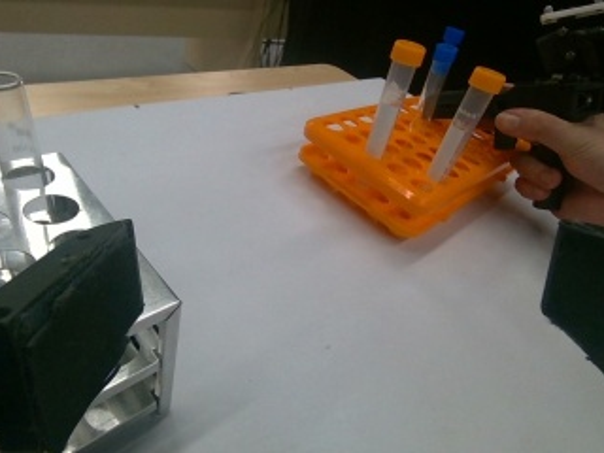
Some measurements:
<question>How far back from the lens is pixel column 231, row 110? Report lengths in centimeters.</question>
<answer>42.2 cm</answer>
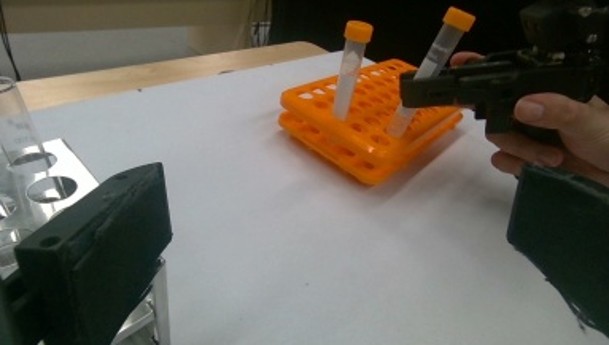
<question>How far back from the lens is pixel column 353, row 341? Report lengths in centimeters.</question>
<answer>20.4 cm</answer>
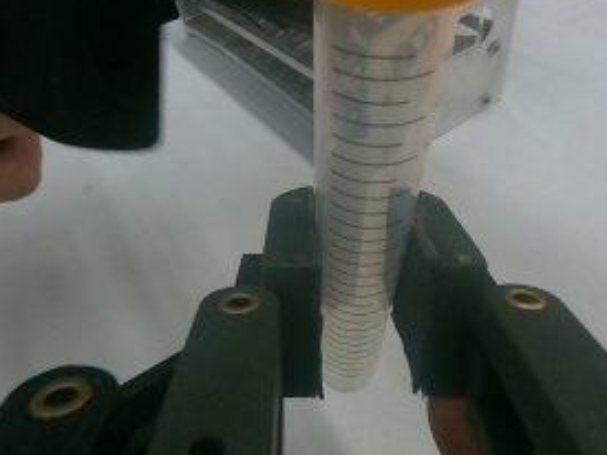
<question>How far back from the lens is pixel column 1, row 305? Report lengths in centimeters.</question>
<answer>22.6 cm</answer>
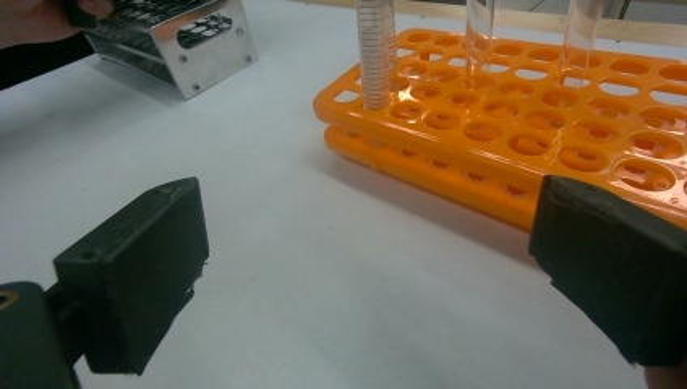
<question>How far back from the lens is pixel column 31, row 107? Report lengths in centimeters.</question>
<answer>41.0 cm</answer>
